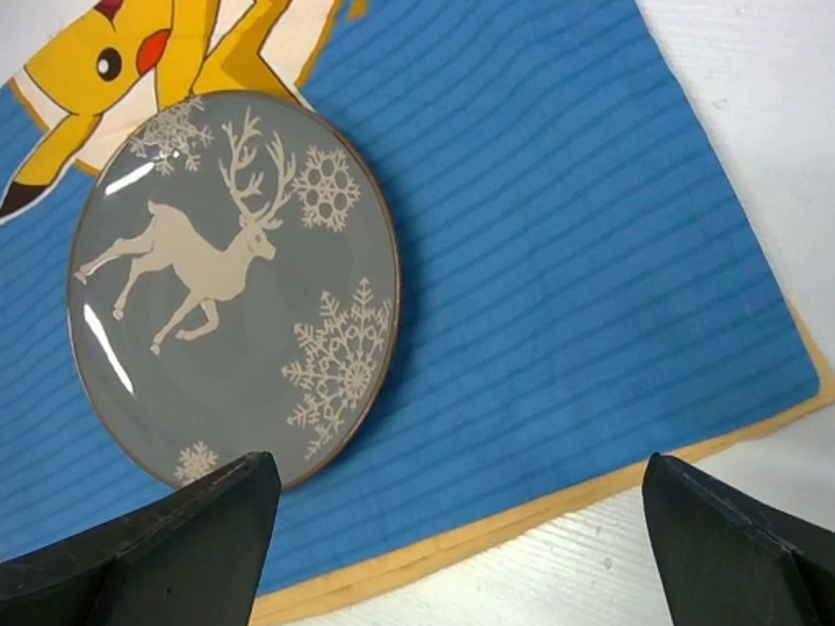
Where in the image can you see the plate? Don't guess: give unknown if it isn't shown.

(234, 305)

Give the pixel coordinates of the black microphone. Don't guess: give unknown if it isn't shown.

unknown

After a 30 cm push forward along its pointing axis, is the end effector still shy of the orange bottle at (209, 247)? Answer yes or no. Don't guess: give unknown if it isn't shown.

unknown

